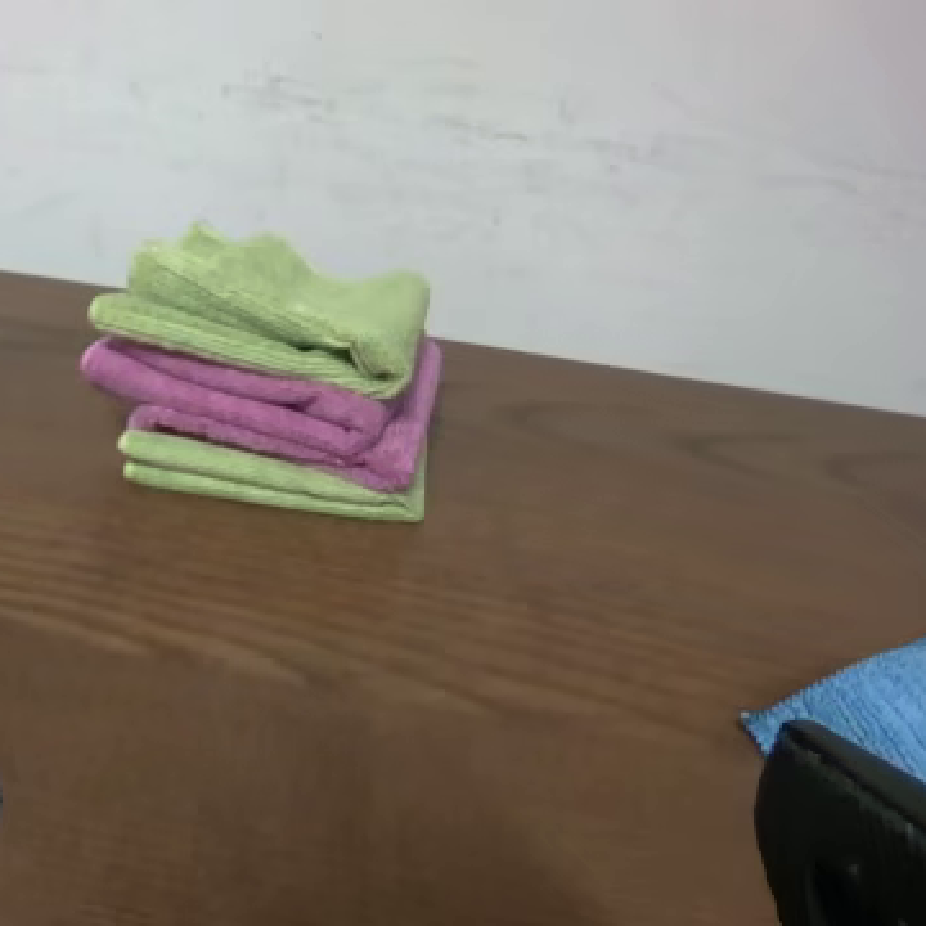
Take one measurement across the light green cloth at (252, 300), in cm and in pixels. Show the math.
True span ≈ 14.0 cm
Endpoints: (132, 270), (416, 341)
Span in pixels = √((416 − 132)² + (341 − 270)²) = 293 px
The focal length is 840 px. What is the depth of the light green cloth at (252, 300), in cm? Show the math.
Distance = focal length × true span / span in pixels = 840 × 14.0 / 293 = 40.1 cm
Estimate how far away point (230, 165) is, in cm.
62.8
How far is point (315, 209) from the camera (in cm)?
63.7
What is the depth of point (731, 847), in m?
0.285
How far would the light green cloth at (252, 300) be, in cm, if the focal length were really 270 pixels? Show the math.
Distance = focal length × true span / span in pixels = 270 × 14.0 / 293 = 12.9 cm
